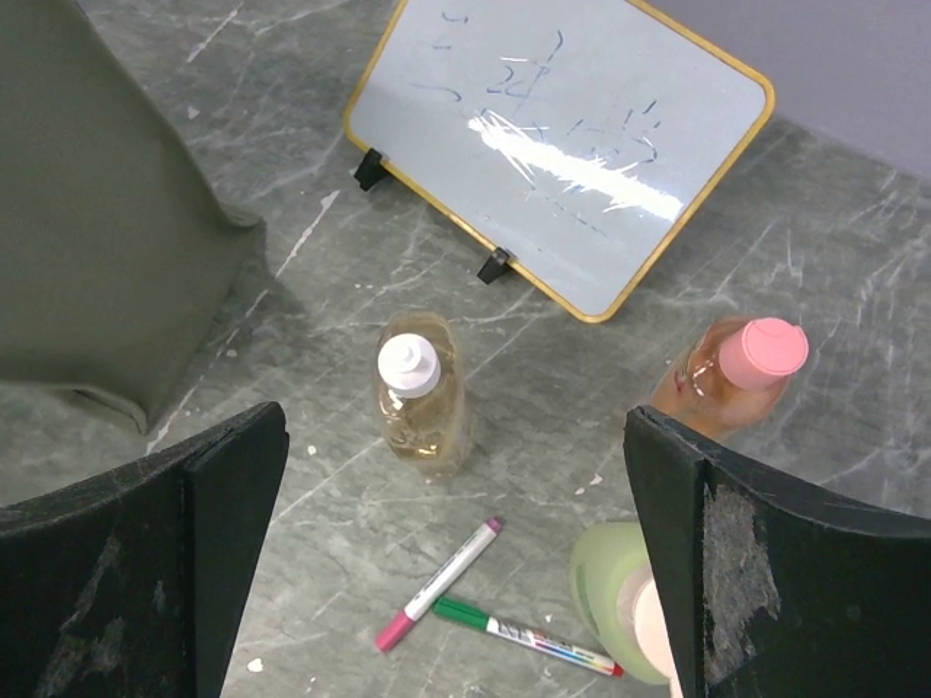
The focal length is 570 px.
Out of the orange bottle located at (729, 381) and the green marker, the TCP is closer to the orange bottle.
